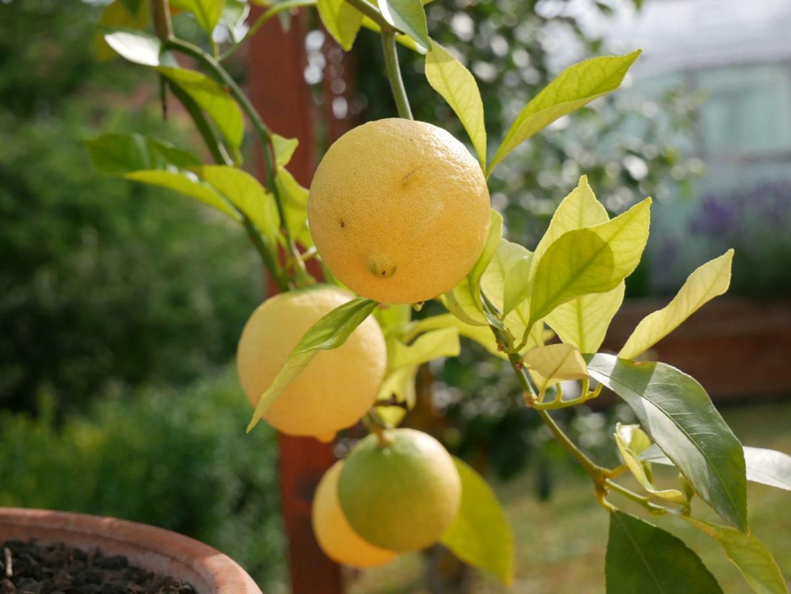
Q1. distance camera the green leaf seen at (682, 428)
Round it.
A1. 48 centimetres

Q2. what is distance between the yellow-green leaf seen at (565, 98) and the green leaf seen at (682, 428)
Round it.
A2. 13 centimetres

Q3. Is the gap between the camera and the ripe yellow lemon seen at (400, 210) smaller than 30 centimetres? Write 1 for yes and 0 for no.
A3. 0

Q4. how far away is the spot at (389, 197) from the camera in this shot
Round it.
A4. 48 centimetres

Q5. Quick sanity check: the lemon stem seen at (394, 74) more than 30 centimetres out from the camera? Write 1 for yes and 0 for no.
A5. 1

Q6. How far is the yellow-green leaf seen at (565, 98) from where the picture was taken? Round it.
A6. 51 centimetres

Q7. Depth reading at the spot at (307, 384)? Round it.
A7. 57 centimetres

